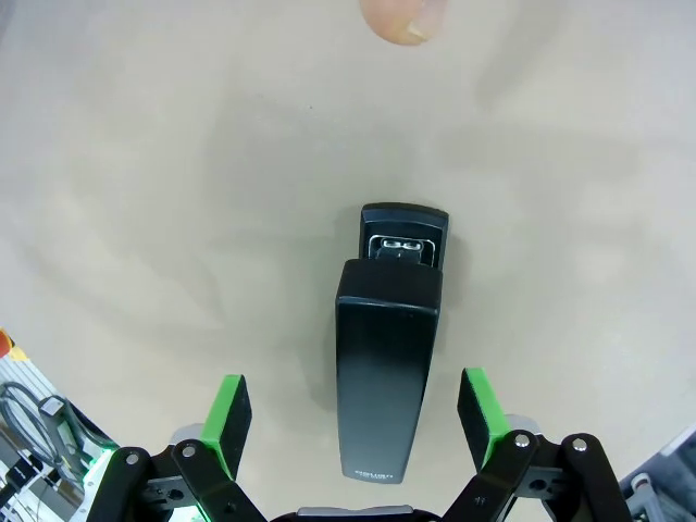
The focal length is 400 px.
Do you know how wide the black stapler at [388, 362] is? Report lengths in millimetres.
26 millimetres
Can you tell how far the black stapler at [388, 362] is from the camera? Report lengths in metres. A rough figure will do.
0.11 metres
